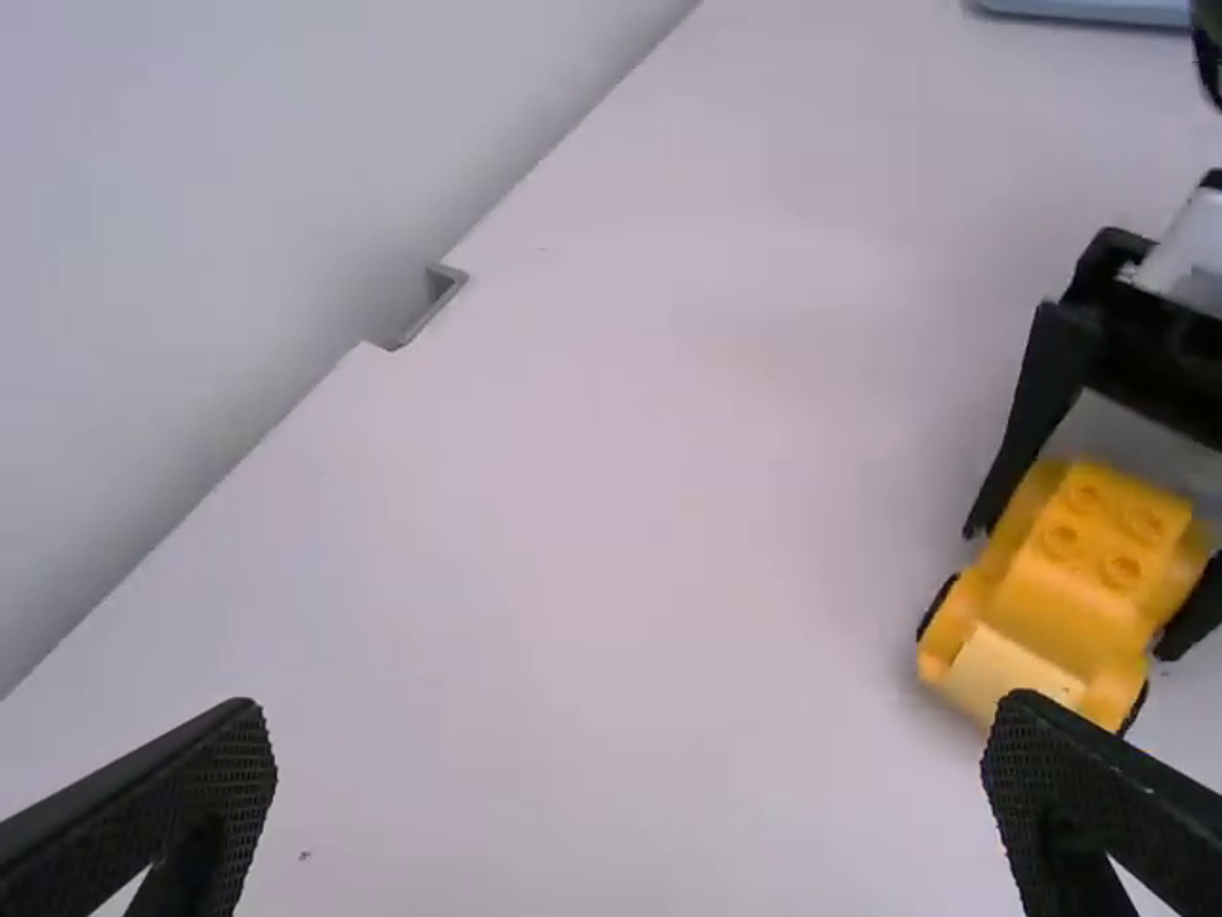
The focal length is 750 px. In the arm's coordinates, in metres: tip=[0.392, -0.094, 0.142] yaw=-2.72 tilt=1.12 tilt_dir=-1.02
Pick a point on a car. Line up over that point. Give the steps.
Car: pixel (1070, 575)
Where the gripper would land: (781, 906)
Gap right in the picture ~ 0.098 m
Gap up in the picture ~ 0.073 m
Picture right, in the arm's axes = (cos(yaw), sin(yaw)) = (cos(-2.72), sin(-2.72)) = (-0.912, -0.409)
Picture up, in the arm's axes = (-sin(yaw), cos(yaw)) = (0.409, -0.912)
Move = gap right * picture right + gap up * picture up = 0.098 * (-0.912, -0.409) + 0.073 * (0.409, -0.912) = (-0.060, -0.107) m
Target = tip + move = (0.392, -0.094) + (-0.060, -0.107) = (0.332, -0.201) m
Length of the move = sqrt((-0.060)**2 + (-0.107)**2) = 0.123 m
Lined up to begin with (within 0.02 m)? 0.123 >= 0.02, so no
